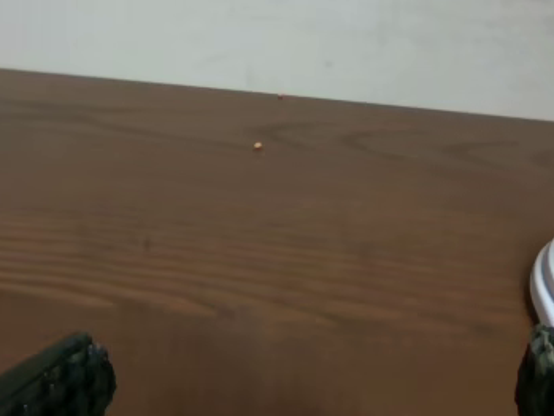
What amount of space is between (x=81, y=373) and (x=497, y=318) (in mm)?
301

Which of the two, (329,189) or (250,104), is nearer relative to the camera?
(329,189)

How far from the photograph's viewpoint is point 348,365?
0.296 metres

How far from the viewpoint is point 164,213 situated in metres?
0.403

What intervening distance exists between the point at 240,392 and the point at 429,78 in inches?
17.35

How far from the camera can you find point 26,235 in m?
0.374

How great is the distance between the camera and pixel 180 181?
1.451ft

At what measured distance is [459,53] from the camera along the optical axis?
1.854ft

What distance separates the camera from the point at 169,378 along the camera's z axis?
28.4 centimetres

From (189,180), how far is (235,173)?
4.0 cm

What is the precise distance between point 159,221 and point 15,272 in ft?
0.325

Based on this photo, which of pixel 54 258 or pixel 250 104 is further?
pixel 250 104

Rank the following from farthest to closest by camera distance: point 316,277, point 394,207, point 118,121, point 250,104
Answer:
point 250,104
point 118,121
point 394,207
point 316,277

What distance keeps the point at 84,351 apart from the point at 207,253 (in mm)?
276

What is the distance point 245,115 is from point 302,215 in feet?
0.610

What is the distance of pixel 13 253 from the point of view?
0.360 metres

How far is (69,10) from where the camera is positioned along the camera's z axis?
57.2 centimetres

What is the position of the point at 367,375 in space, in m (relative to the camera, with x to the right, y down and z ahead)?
(0.051, 0.094, 0.291)

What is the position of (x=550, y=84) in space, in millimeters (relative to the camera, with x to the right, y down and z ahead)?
(324, -146, 580)

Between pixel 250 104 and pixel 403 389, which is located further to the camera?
pixel 250 104

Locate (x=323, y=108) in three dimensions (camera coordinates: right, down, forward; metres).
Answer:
(0.053, -0.113, 0.581)

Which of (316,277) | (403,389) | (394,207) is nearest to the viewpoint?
(403,389)

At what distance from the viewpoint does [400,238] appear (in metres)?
0.394
